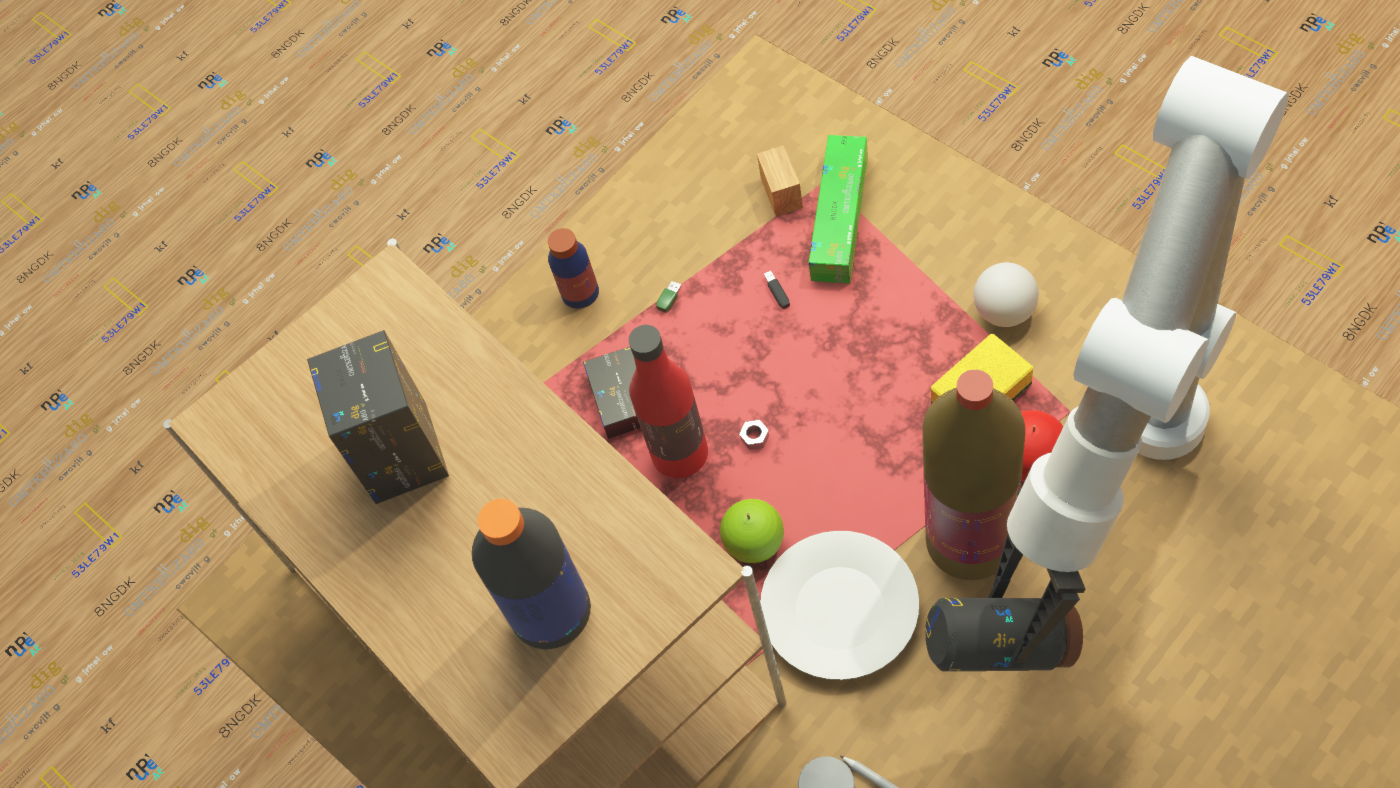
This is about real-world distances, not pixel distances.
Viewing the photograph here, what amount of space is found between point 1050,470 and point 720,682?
34.8cm

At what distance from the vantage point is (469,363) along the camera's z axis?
1.442 metres

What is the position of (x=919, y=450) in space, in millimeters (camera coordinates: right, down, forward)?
(223, 57, 1702)

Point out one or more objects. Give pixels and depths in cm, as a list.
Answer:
- USB stick (668, 297): 181.8 cm
- plug (777, 290): 180.5 cm

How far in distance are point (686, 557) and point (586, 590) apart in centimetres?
8.3

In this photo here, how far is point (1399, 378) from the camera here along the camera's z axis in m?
2.374

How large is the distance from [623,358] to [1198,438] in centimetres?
58.9

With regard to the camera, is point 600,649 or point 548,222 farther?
point 548,222

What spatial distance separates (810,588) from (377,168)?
1442 mm

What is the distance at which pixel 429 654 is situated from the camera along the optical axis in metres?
1.316

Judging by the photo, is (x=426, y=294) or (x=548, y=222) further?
(x=548, y=222)

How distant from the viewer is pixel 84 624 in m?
2.455

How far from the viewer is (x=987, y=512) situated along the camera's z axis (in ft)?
4.901

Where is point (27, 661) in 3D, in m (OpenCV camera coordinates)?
(-0.979, 0.389, 2.438)

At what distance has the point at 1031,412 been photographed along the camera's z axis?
1641 millimetres

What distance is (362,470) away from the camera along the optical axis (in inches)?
52.60

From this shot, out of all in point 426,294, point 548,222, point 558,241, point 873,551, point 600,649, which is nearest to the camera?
point 600,649

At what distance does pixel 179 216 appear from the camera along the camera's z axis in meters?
2.803
